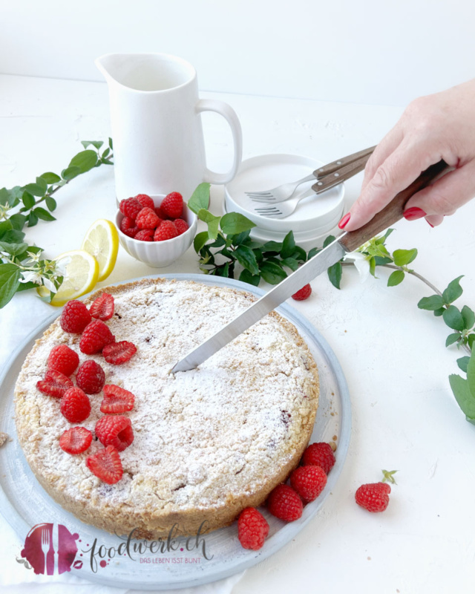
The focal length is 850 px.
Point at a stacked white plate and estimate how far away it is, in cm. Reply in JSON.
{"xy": [307, 209], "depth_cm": 95.2}
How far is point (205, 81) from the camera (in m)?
1.218
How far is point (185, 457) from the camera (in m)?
0.724
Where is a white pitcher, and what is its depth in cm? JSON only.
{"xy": [161, 125], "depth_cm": 89.3}
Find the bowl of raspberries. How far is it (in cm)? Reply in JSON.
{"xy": [156, 227], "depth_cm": 88.7}
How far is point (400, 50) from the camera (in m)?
1.160
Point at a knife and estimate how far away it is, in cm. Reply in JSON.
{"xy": [309, 272], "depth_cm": 72.4}
